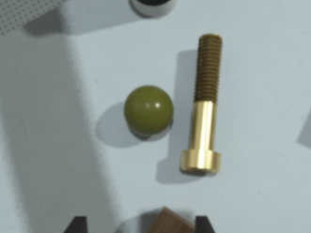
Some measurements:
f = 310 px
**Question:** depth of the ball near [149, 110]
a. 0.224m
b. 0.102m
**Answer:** a. 0.224m

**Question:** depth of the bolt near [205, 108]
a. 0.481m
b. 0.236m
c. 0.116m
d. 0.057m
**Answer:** b. 0.236m

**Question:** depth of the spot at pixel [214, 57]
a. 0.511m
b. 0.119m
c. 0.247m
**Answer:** c. 0.247m

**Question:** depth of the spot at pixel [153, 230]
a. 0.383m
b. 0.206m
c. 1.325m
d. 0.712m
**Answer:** b. 0.206m

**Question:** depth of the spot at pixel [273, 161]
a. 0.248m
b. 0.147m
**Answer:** a. 0.248m

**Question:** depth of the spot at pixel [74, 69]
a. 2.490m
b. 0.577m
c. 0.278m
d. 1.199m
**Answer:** c. 0.278m

